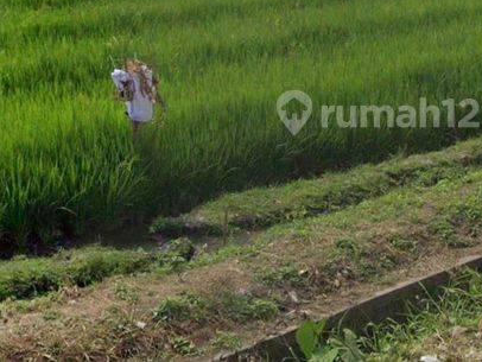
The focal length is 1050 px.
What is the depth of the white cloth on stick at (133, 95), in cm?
432.8
